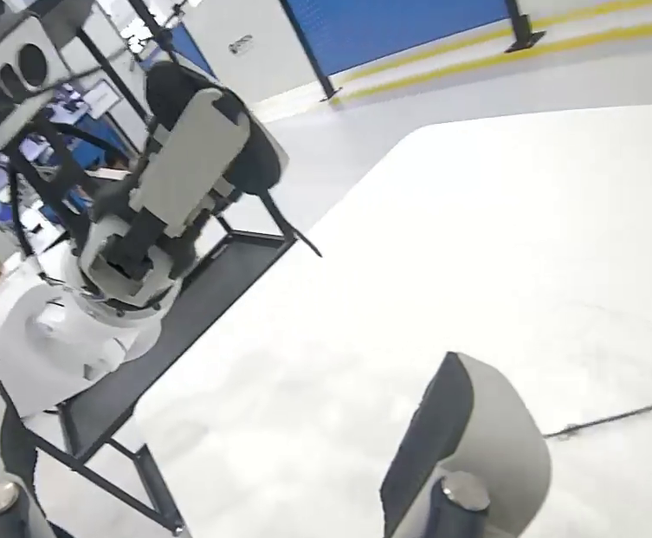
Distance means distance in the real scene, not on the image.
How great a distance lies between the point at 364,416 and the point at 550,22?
256.7 centimetres

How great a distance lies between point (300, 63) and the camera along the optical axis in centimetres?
377.7

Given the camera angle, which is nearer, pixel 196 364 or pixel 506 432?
pixel 506 432

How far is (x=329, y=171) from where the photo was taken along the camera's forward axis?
2450 millimetres

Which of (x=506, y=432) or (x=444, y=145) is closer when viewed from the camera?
(x=506, y=432)

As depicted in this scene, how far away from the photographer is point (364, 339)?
16.13 inches

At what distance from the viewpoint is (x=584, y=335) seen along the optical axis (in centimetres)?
31.5

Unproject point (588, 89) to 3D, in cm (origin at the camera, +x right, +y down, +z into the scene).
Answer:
(95.7, -65.0, 176.9)

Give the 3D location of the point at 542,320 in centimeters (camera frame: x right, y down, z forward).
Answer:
(16.1, 4.1, 34.0)

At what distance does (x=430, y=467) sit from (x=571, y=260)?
341 mm

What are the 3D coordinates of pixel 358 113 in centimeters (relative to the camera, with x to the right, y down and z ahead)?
(20.0, -100.7, 299.5)

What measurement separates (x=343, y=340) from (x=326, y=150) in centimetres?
246.3

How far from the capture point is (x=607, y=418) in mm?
265

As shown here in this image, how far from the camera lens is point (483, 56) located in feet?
8.350

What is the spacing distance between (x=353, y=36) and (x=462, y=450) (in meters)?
3.377

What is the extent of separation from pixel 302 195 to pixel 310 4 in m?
1.576

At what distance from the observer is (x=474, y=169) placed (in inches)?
21.19

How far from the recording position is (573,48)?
84.16 inches

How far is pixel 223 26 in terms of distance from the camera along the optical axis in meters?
4.056

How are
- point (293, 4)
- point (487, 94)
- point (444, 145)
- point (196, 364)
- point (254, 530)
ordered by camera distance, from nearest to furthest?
1. point (254, 530)
2. point (196, 364)
3. point (444, 145)
4. point (487, 94)
5. point (293, 4)

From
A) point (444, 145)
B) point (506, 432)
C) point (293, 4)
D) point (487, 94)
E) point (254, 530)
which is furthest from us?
point (293, 4)

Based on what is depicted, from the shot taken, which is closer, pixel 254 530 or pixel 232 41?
pixel 254 530

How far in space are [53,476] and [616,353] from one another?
6.288ft
